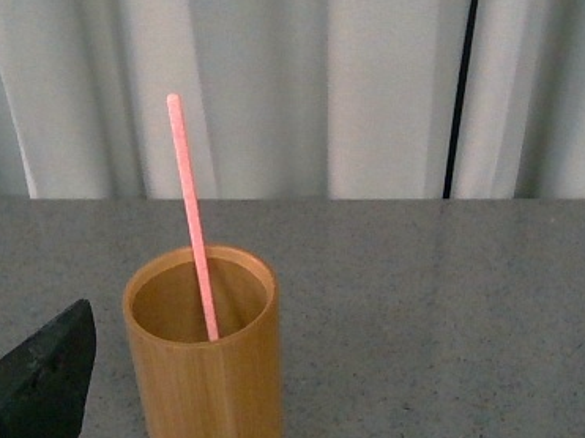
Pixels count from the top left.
How far off is the pink stick from the hand's fingertips? Reply in plain English.
Distance from the claw tips to the pink stick is estimated at 0.268 meters.

